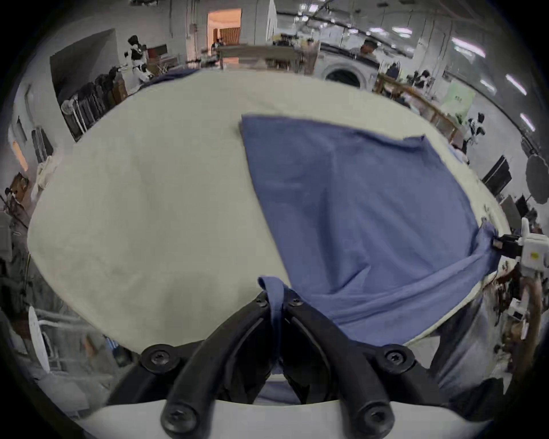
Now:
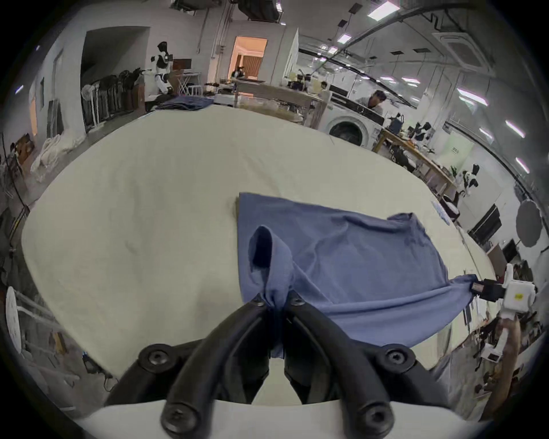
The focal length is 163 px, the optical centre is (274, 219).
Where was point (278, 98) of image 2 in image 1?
[266, 56]
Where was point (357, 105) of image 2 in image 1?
[349, 52]
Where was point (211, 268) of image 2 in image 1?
[218, 180]
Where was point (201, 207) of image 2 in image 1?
[202, 135]
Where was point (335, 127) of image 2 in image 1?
[330, 76]
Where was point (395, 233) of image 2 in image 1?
[411, 151]
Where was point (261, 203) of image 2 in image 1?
[265, 122]
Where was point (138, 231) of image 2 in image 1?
[137, 169]
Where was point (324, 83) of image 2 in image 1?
[311, 40]
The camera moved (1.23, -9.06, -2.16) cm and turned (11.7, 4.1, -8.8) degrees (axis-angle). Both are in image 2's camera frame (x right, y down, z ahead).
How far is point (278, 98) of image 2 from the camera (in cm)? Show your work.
Same point in image 1: (266, 56)
Lens distortion: too large to triangulate
Depth by eye ≈ 125.2 cm
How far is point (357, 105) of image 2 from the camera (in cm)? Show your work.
Same point in image 1: (349, 52)
Lens distortion: too large to triangulate
Depth by eye ≈ 108.6 cm
